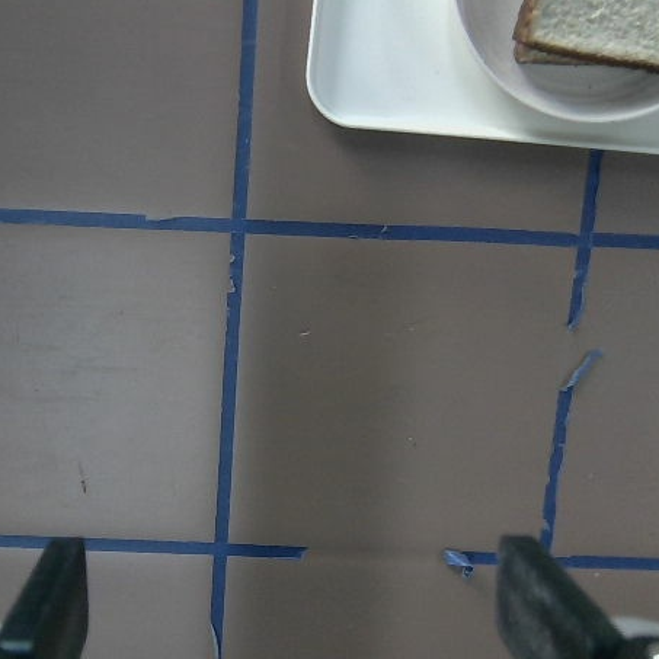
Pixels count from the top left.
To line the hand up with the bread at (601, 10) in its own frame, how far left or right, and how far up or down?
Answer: right by 8.3 in, then up by 8.4 in
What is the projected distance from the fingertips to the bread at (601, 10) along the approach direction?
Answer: 11.0 in
